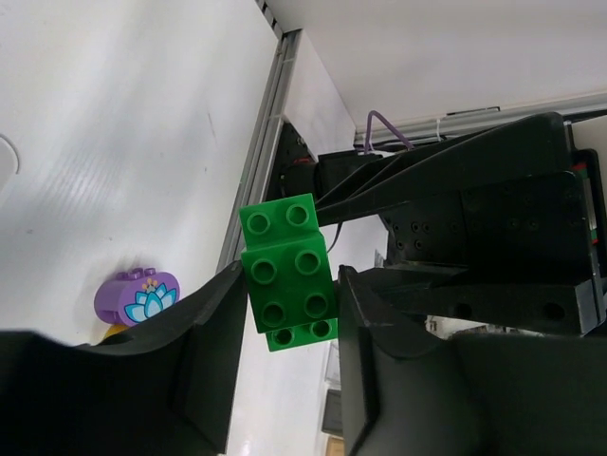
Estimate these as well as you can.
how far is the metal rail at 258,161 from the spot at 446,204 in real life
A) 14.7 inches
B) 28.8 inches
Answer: A) 14.7 inches
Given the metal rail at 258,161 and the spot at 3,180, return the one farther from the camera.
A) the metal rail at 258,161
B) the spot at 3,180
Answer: A) the metal rail at 258,161
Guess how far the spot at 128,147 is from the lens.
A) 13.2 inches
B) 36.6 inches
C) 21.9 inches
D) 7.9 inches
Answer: A) 13.2 inches
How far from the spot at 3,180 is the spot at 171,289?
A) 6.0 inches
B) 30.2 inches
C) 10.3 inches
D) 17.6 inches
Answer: A) 6.0 inches
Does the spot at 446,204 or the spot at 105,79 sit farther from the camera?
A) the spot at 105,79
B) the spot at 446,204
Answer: A) the spot at 105,79
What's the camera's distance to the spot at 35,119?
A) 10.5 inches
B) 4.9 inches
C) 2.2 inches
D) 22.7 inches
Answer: A) 10.5 inches
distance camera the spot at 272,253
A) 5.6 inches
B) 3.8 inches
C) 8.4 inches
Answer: A) 5.6 inches
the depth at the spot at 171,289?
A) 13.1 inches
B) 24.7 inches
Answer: A) 13.1 inches
